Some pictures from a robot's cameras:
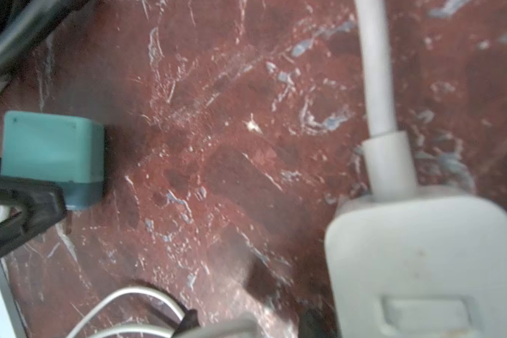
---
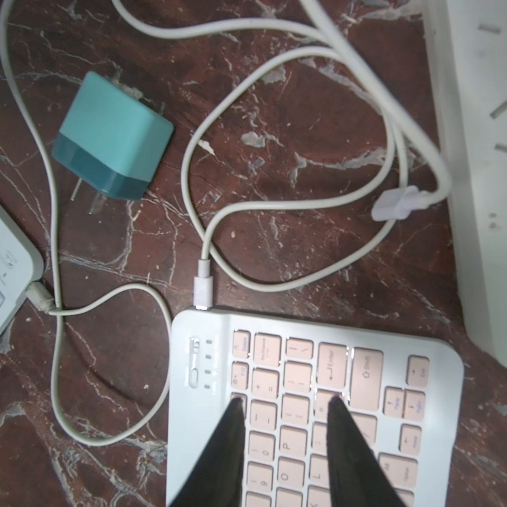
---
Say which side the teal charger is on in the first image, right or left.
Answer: Left.
